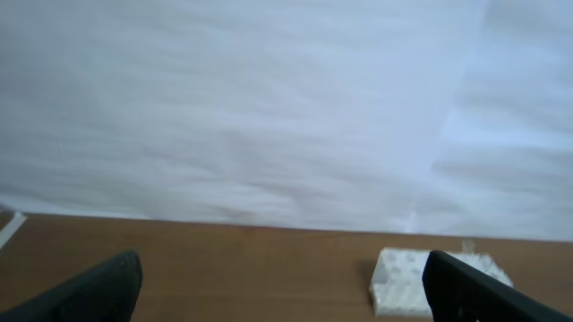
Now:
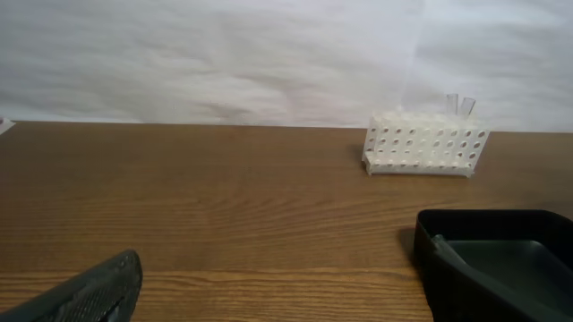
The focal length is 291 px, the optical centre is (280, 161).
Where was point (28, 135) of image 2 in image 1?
[36, 238]
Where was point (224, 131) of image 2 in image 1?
[229, 234]
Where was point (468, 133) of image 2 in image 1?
hidden
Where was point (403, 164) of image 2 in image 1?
[412, 308]
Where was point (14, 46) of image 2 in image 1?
[28, 153]
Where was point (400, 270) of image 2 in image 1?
out of view
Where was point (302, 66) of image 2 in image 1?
[310, 177]
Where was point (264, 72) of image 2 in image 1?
[272, 181]
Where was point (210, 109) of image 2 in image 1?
[217, 210]
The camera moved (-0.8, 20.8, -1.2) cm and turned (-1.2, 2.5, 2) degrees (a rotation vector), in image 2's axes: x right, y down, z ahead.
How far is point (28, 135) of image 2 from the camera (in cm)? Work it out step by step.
Match in image 1: (36, 238)
Lens distortion: small
With the camera's turn undone = (36, 238) rotated by (1.2, -2.5, -2) degrees = (18, 243)
Shift in y = 243 - 135 = 108 px
Pixels from centre = 243 - 161 = 82 px
Depth = (focal length * move down - pixels from centre * move ahead) / shift = (291 * 20.8 - 82 * (-1.2)) / 108 = (6052.8 - (-98.4)) / 108 = 6151.2 / 108 = 57.0 cm
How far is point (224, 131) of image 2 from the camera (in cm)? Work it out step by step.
Match in image 1: (229, 234)
Lens distortion: small
With the camera's turn undone = (229, 234) rotated by (1.2, -2.5, -2) degrees = (219, 230)
Shift in y = 230 - 131 = 99 px
Pixels from centre = 230 - 161 = 69 px
Depth = (focal length * move down - pixels from centre * move ahead) / shift = (291 * 20.8 - 69 * (-1.2)) / 99 = (6052.8 - (-82.8)) / 99 = 6135.6 / 99 = 62.0 cm
